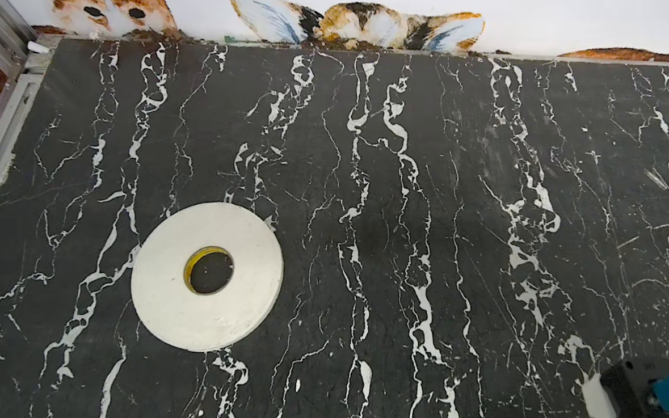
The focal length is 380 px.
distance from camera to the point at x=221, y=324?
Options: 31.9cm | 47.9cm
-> 31.9cm
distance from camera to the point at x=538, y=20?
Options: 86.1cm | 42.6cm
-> 42.6cm
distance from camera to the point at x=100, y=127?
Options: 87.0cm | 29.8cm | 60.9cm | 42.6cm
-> 42.6cm
